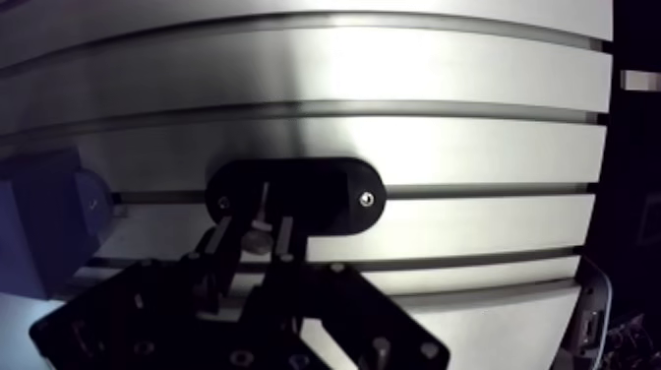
Need depth of pixel <494, 107> from the camera. 8.2 inches
I want to know how far pixel <121, 138> is from the camera. 8.2 inches
Which lies at a shorter distance from the camera: pixel <465, 350> or pixel <578, 71>? pixel <578, 71>
What distance separates pixel <438, 256> from the camera? 9.3 inches
Work out how far pixel <260, 138> is from the camera's viewpoint. 8.2 inches
How long would a straight line from pixel <260, 138> to pixel <465, 350> be? 8.2 inches
